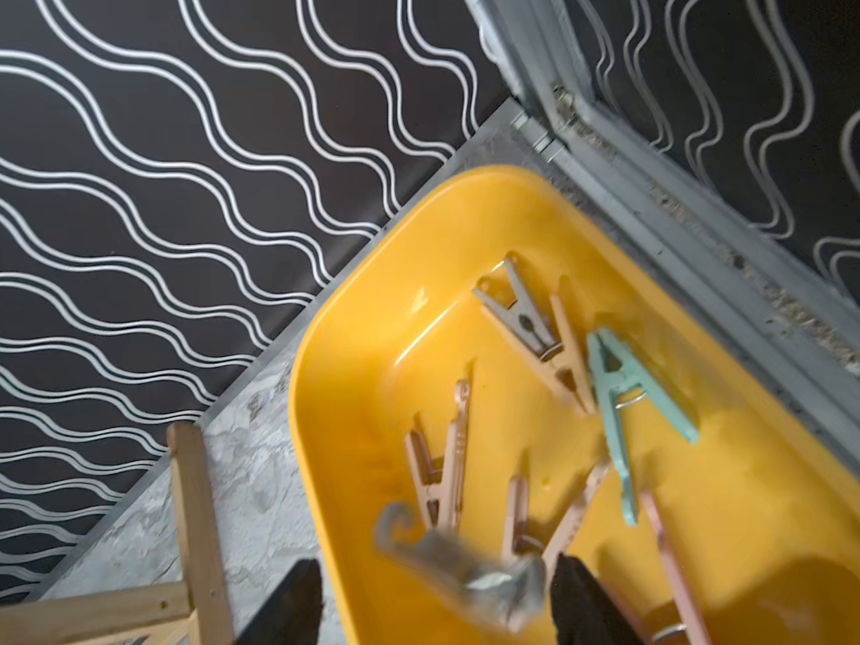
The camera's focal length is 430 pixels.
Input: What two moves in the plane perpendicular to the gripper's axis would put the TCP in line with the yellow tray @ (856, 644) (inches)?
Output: It's 5 in to the right and 2 in down.
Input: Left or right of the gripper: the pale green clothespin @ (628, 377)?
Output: Easy: right.
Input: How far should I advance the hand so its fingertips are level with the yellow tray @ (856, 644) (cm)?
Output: Something like 2 cm.
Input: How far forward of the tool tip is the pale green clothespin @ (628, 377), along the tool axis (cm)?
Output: 9 cm forward.
